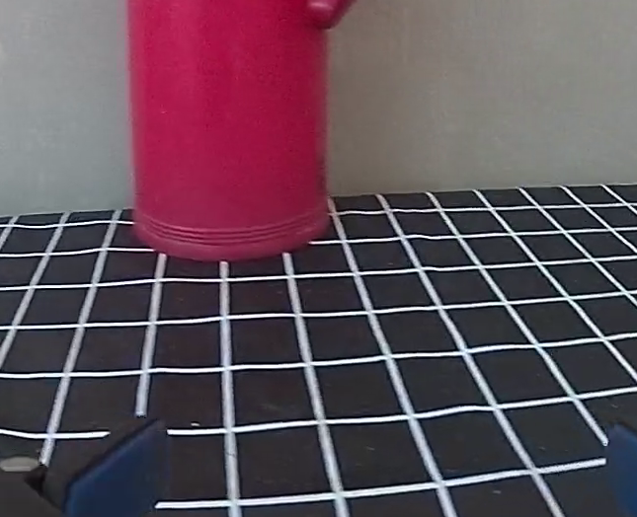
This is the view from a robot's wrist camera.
1. From this vantage point, how far off is the surface at (16, 512)? Answer in cm.
7.8 cm
2. what depth is the surface at (234, 427) at
Answer in cm.
29.1 cm
3. More than 60 cm between the camera and the surface at (223, 71)?
No
4. Of the surface at (38, 212) and the surface at (444, 263), which is a longer way from the camera?
The surface at (38, 212)
5. Identify the one closer to the camera: the surface at (177, 151) or the surface at (471, 32).
The surface at (177, 151)
6. What is the distance between the surface at (444, 263) and the surface at (234, 427), measured point to point? Answer in cm.
18.8 cm
